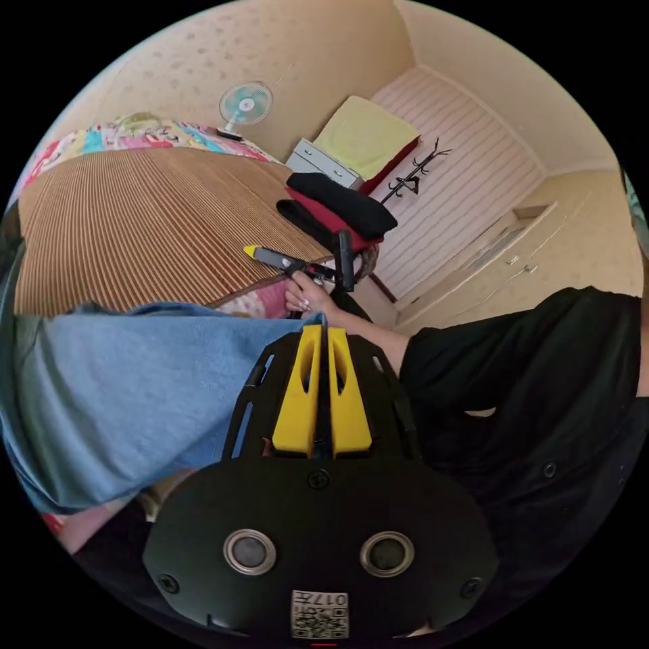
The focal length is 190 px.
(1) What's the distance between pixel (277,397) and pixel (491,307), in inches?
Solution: roughly 55.5 inches
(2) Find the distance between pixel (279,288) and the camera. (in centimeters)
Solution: 37.4 centimeters.
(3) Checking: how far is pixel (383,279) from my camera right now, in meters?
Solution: Looks like 2.807 meters.
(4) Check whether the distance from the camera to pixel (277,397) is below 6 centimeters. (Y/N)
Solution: N
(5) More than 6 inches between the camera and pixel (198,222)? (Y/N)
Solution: Y
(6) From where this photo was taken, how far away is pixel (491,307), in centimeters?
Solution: 95.8 centimeters from the camera.
